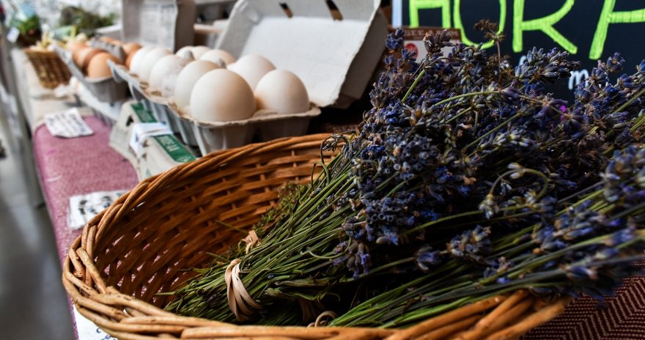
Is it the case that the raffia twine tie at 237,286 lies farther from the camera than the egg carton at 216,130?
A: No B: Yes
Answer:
A
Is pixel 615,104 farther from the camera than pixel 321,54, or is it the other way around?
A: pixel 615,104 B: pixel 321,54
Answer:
B
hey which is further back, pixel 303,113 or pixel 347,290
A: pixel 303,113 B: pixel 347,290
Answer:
A
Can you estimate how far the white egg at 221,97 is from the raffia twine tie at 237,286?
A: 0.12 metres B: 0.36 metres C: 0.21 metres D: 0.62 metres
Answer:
C
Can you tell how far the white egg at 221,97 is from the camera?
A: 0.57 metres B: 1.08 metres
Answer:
A
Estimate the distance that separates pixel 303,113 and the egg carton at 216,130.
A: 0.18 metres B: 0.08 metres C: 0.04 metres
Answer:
B
